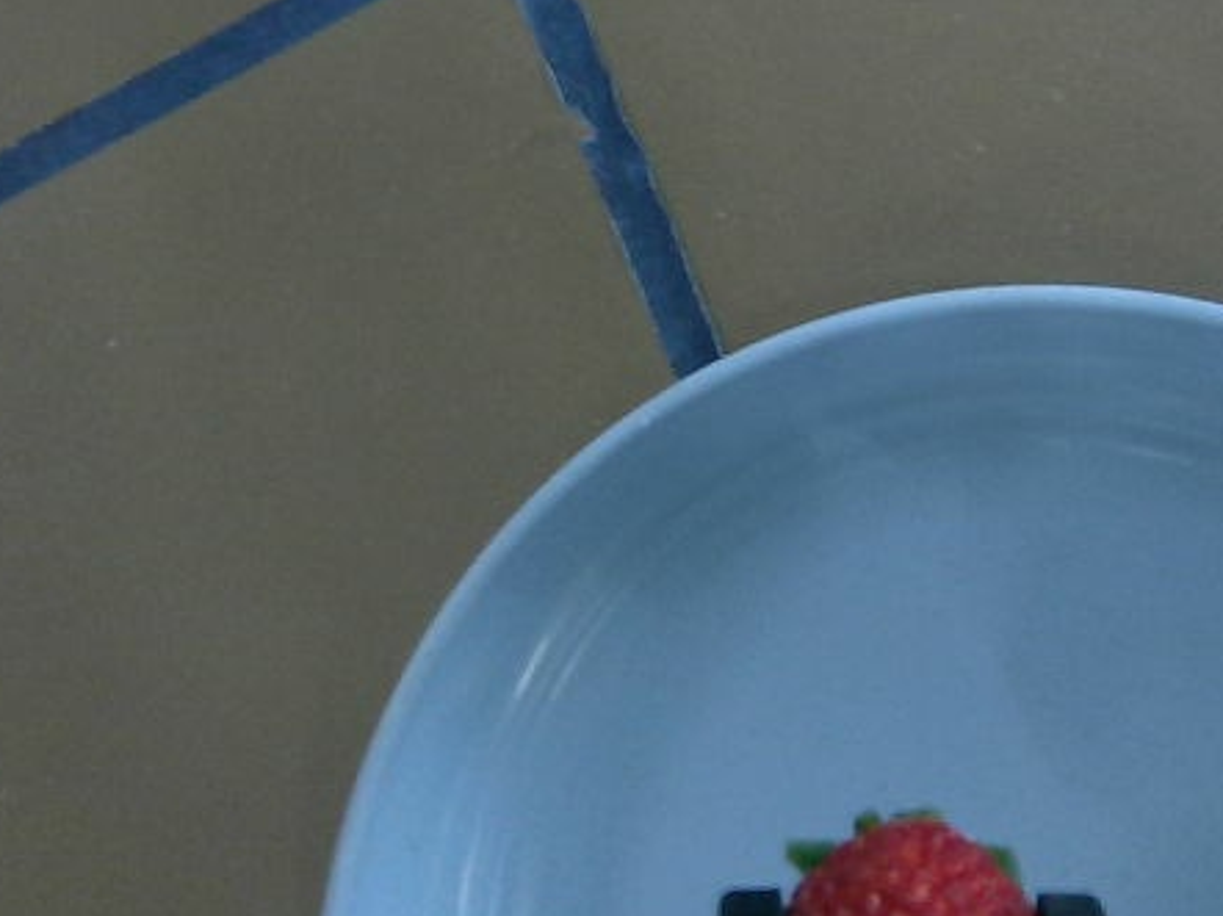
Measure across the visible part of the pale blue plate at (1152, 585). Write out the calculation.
Physical size ≈ 8.0 cm
Edges: (1004, 289), (1004, 842)
Size in pixels = 842 - 289 = 553 px
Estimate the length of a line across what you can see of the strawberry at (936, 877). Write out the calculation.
Physical size ≈ 2.4 cm
Edges: (803, 877), (1014, 877)
Size in pixels = 1014 - 803 = 211 px
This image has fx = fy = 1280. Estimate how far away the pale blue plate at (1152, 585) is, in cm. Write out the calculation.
Depth = focal length × physical size / size in pixels = 1280 × 8.0 / 553 = 18.5 cm
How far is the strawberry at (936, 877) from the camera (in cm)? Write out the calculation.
Depth = focal length × physical size / size in pixels = 1280 × 2.4 / 211 = 14.6 cm
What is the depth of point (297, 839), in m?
0.210
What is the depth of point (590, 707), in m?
0.191
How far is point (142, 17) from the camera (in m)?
0.236
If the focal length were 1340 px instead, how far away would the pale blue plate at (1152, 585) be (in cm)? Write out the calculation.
Depth = focal length × physical size / size in pixels = 1340 × 8.0 / 553 = 19.4 cm
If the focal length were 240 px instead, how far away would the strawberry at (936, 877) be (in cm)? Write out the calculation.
Depth = focal length × physical size / size in pixels = 240 × 2.4 / 211 = 2.7 cm
